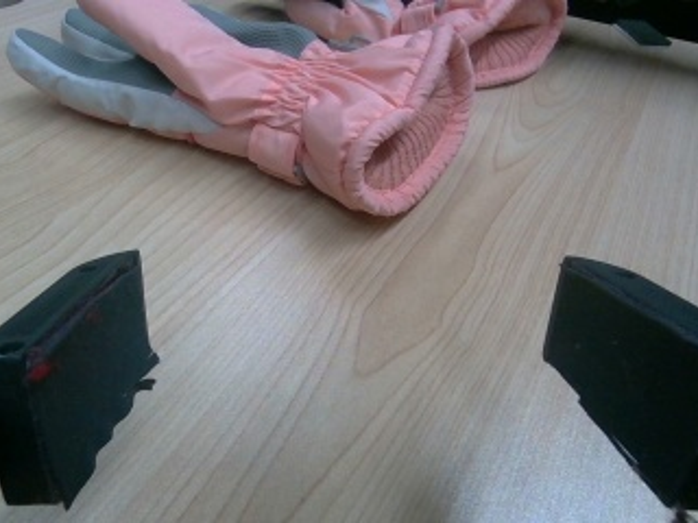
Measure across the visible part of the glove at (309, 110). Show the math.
Physical size ≈ 20.3 cm
Endpoints: (26, 80), (466, 128)
Size in pixels = sqrt((466 - 26)^2 + (128 - 80)^2) = 443 px
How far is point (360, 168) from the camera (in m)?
0.156
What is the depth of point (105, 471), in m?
0.117
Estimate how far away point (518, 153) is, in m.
0.224
